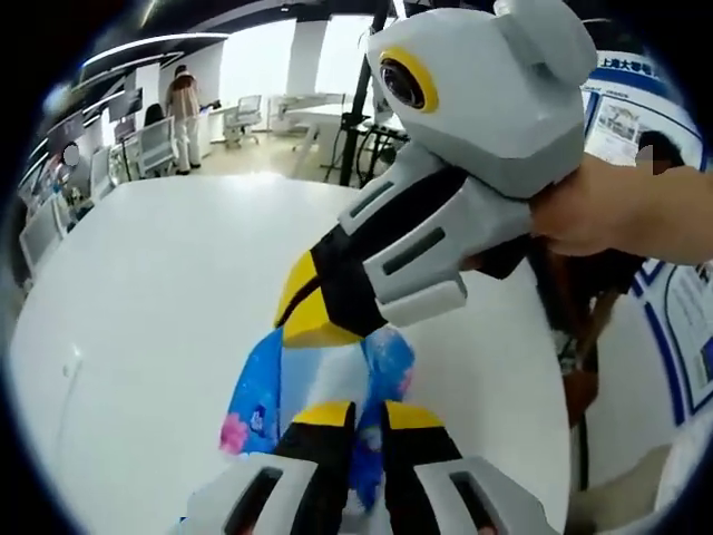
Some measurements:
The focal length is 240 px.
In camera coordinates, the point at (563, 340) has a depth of 54 cm.
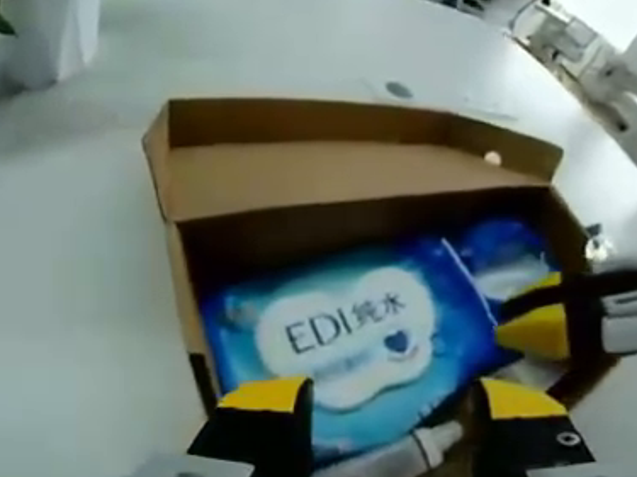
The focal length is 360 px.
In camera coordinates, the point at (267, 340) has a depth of 19 cm.
